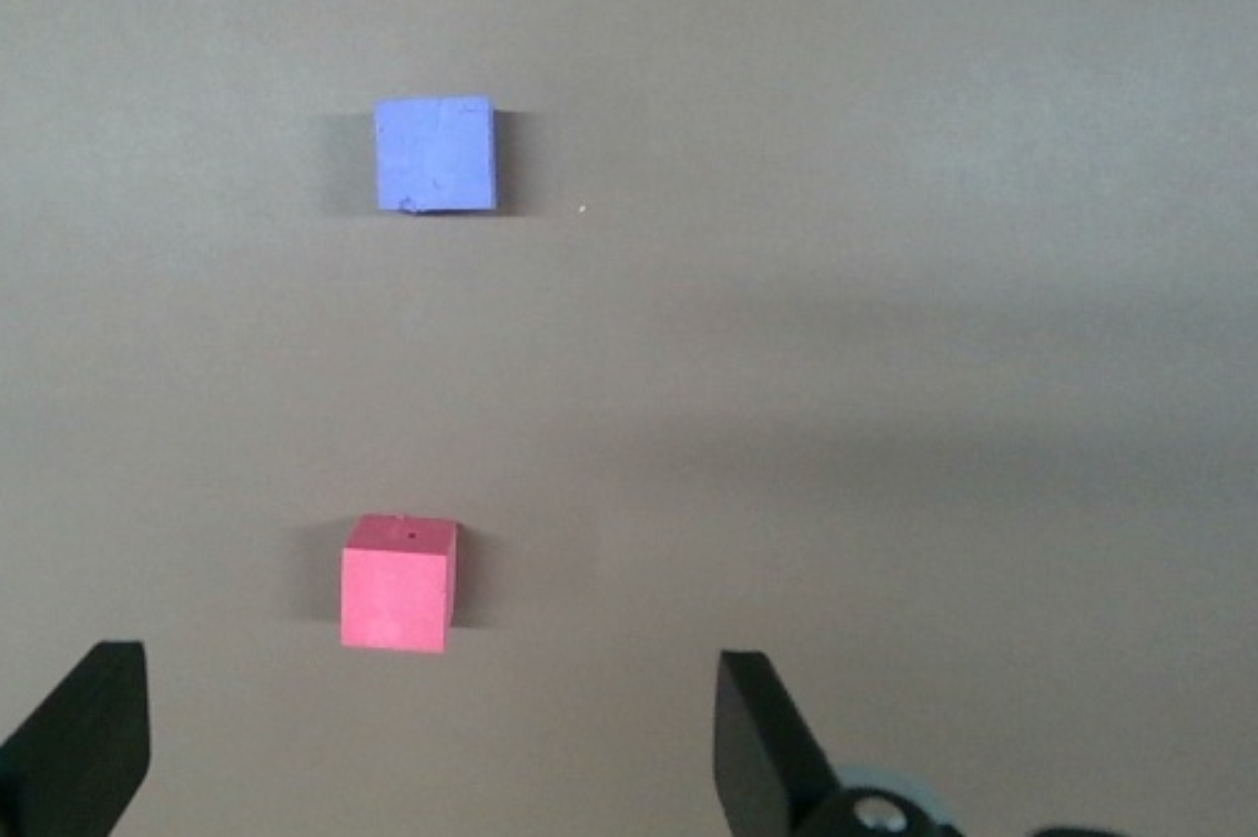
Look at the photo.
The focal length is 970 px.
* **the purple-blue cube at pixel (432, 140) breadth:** 6.2 centimetres
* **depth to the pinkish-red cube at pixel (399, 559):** 54.8 centimetres
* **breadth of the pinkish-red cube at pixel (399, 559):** 6.4 centimetres
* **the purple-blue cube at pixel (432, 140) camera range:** 51.4 centimetres
